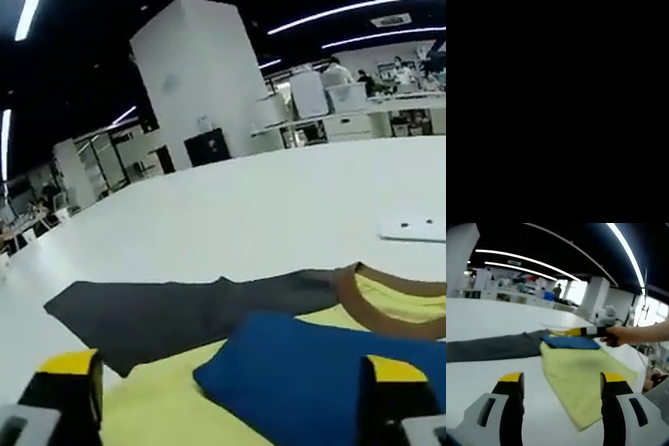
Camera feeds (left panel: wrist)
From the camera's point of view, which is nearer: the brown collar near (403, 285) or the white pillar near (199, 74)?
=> brown collar
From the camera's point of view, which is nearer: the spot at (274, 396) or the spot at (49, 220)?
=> spot at (274, 396)
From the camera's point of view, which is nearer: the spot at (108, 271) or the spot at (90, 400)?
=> spot at (90, 400)
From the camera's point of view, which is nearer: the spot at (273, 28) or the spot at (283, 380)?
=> spot at (283, 380)
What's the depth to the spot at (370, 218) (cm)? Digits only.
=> 31.0
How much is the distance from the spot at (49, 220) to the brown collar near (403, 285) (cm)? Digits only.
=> 530.3
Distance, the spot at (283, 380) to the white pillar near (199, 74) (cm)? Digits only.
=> 279.0
